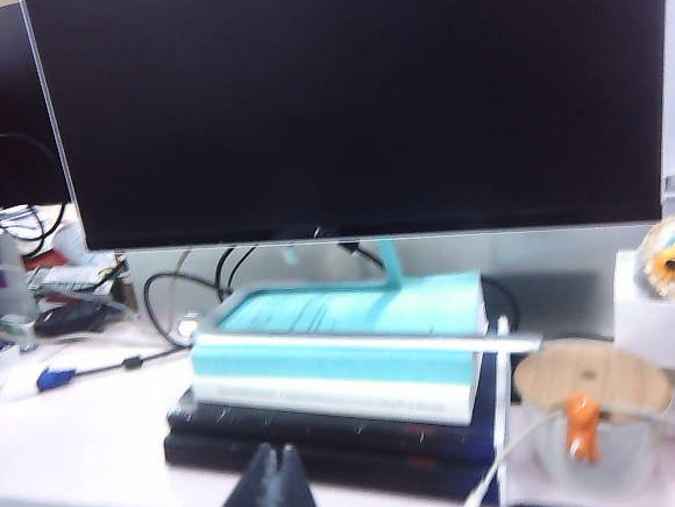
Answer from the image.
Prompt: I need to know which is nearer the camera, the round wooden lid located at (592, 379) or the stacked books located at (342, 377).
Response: The round wooden lid

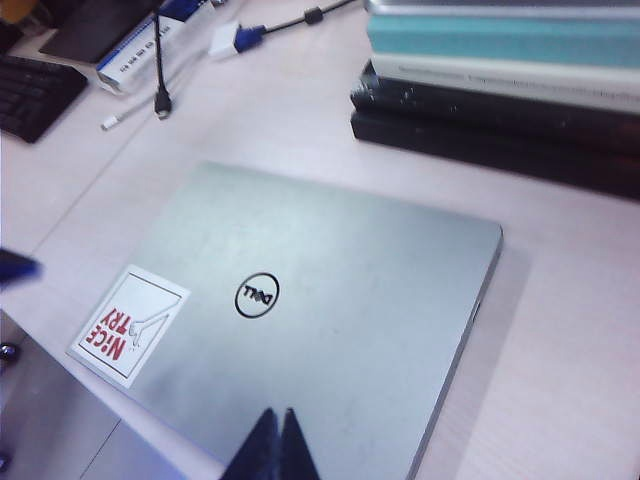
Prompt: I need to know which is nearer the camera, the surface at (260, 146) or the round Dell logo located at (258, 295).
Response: The round Dell logo located at (258, 295)

